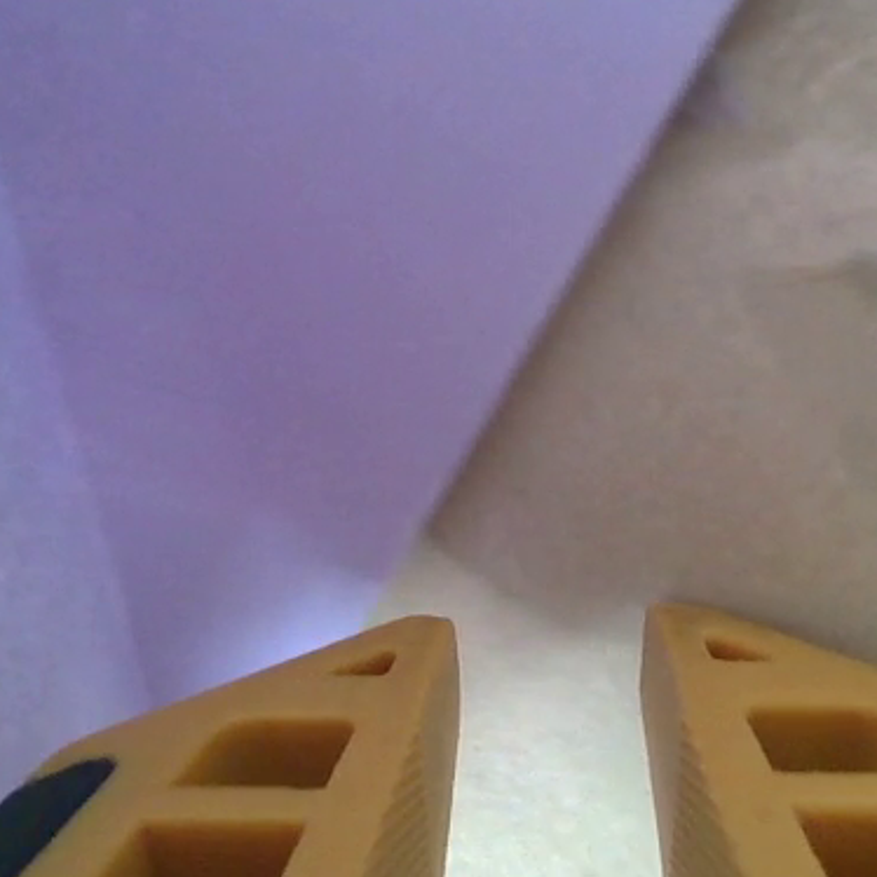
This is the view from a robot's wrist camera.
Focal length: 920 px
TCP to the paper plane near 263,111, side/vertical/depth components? Shift 3.0 cm left, 4.9 cm up and 2.6 cm forward.
